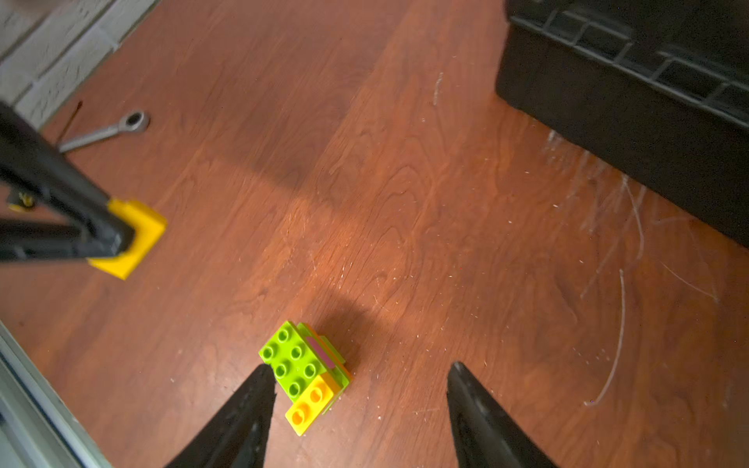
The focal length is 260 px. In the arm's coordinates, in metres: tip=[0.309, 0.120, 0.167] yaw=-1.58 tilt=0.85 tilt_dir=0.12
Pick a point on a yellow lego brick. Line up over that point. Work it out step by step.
Yellow lego brick: at (323, 389)
Where the gripper would land: (388, 355)
Error right in the picture: about -0.039 m
Error up in the picture: about -0.015 m
Picture right, in the arm's axes = (cos(yaw), sin(yaw)) = (cos(-1.58), sin(-1.58)) = (-0.009, -1.000)
Picture up, in the arm's axes = (-sin(yaw), cos(yaw)) = (1.000, -0.009)
Move = error right * picture right + error up * picture up = -0.039 * (-0.009, -1.000) + (-0.015) * (1.000, -0.009) = (-0.015, 0.039) m
New position = tip + move = (0.309, 0.120) + (-0.015, 0.039) = (0.294, 0.159) m
Length of the move = sqrt((-0.015)^2 + 0.039^2) = 0.042 m
Lined up already (within 0.02 m)? 0.042 >= 0.02, so no
